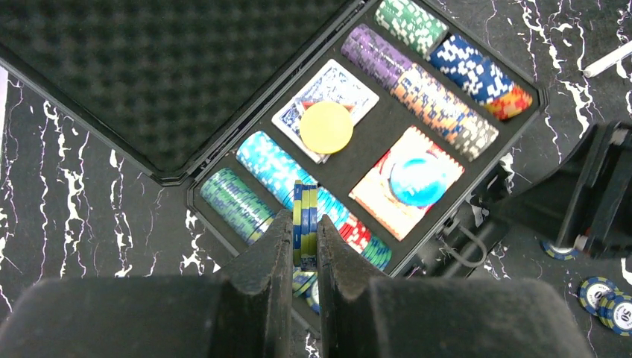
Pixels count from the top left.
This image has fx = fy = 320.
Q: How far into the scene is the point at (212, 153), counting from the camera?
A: roughly 326mm
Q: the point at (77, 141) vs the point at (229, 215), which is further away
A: the point at (77, 141)
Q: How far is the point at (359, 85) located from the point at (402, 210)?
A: roughly 131mm
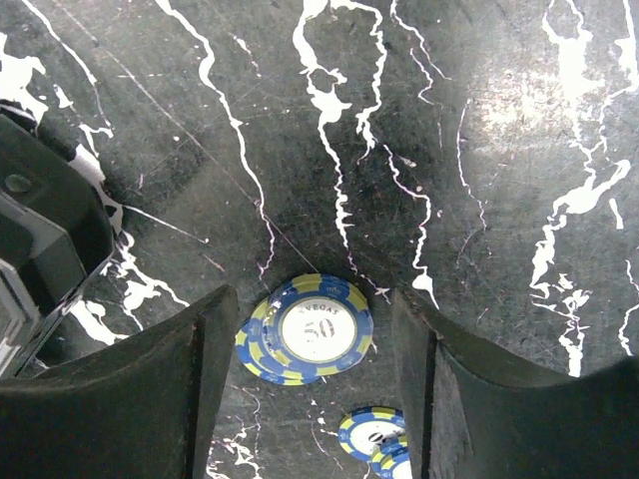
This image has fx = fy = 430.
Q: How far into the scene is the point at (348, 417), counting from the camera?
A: roughly 196mm
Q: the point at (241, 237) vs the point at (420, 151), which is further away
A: the point at (241, 237)
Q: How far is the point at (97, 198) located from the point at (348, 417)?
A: roughly 138mm
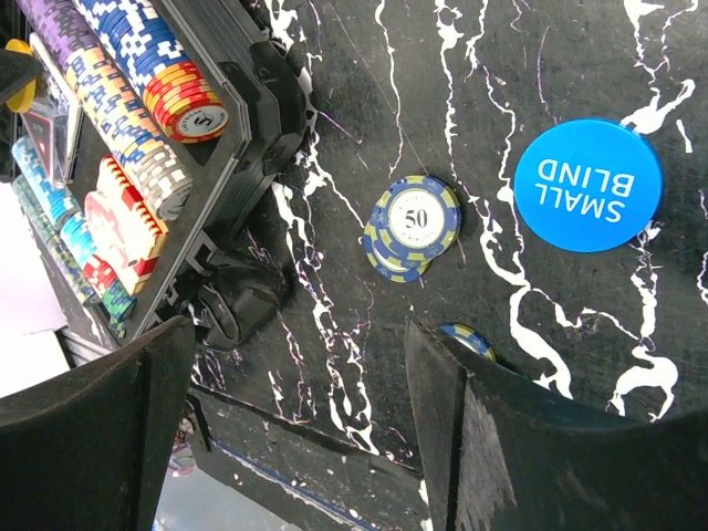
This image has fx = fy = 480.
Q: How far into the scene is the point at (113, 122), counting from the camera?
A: roughly 263mm
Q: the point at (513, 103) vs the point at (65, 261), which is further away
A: the point at (65, 261)
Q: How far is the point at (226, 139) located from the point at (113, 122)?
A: roughly 83mm
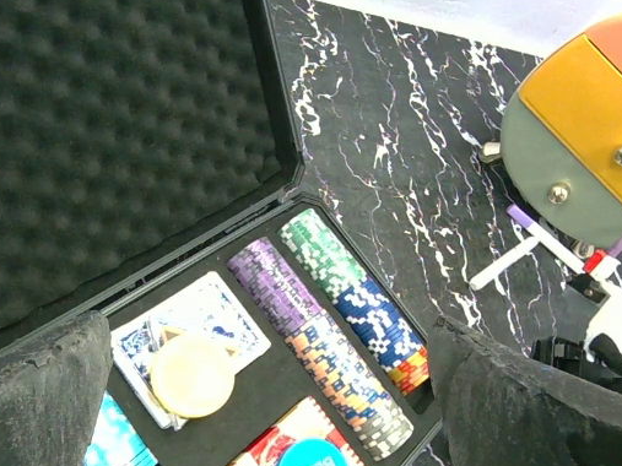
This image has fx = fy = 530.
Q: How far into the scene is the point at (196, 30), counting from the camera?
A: roughly 371mm
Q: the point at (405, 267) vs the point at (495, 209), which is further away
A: the point at (495, 209)
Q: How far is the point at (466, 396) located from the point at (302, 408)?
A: roughly 237mm
